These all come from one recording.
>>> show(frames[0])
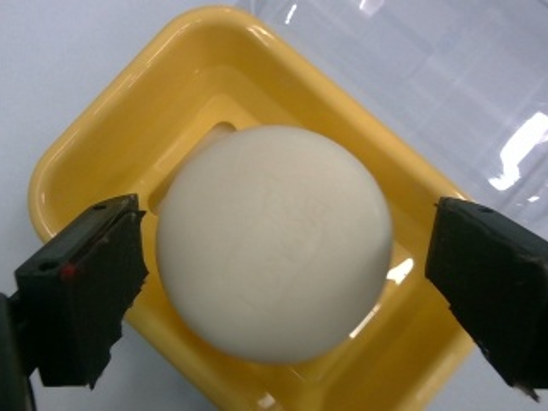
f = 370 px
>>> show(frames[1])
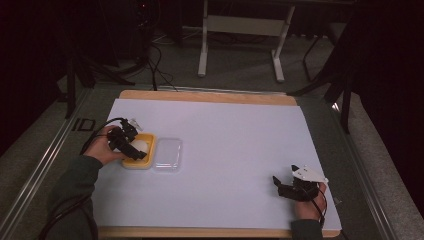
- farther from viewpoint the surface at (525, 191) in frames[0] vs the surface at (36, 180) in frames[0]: surface at (525, 191) in frames[0]
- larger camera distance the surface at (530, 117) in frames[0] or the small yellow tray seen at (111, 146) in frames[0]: surface at (530, 117) in frames[0]
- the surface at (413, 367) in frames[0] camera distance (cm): 10.9
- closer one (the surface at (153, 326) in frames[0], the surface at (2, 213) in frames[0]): surface at (153, 326) in frames[0]
